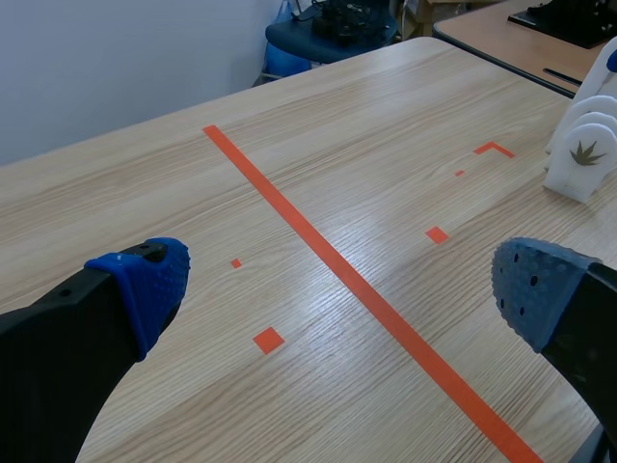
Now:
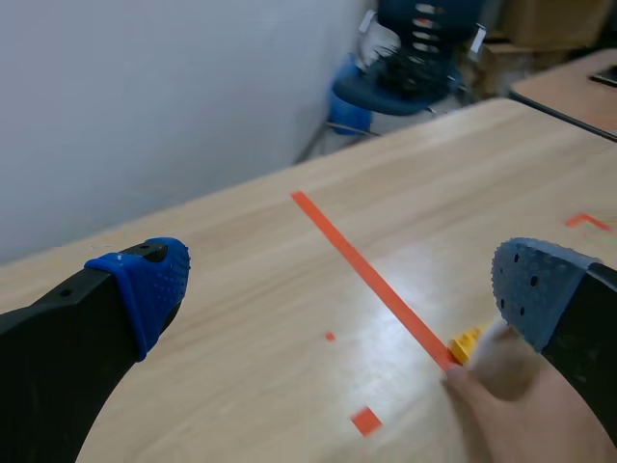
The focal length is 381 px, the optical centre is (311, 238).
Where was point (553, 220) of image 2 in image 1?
[465, 149]
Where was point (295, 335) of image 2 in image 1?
[200, 264]
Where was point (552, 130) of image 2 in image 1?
[471, 67]
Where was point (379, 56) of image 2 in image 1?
[314, 2]
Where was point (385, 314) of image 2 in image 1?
[294, 240]
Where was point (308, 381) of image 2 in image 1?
[211, 307]
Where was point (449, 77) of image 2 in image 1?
[386, 26]
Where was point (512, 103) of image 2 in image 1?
[434, 41]
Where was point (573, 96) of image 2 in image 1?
[493, 36]
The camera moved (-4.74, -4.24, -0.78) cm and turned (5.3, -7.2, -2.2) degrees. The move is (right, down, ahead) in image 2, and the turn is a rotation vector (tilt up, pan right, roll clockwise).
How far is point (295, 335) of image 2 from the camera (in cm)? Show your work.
Match in image 1: (200, 264)
Lens distortion: small
Without the rotation = (200, 264) rotated by (-5.3, 7.2, 2.2) degrees = (248, 295)
Parallax in x = 248 − 295 = -47 px
Pixels from centre = 248 − 311 = -63 px
Depth = (focal length × move right − pixels from centre × move ahead) ÷ parallax = (381 × (-4.74) − (-63) × (-0.78)) ÷ (-47) = (-1805.94 − 49.14) ÷ (-47) = -1855.08 ÷ (-47) = 39.5 cm
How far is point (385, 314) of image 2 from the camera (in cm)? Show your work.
Match in image 1: (294, 240)
Lens distortion: small
Without the rotation = (294, 240) rotated by (-5.3, 7.2, 2.2) degrees = (341, 276)
Parallax in x = 341 − 385 = -44 px
Pixels from centre = 341 − 311 = 30 px
Depth = (focal length × move right − pixels from centre × move ahead) ÷ parallax = (381 × (-4.74) − 30 × (-0.78)) ÷ (-44) = (-1805.94 − (-23.4)) ÷ (-44) = -1782.54 ÷ (-44) = 40.5 cm
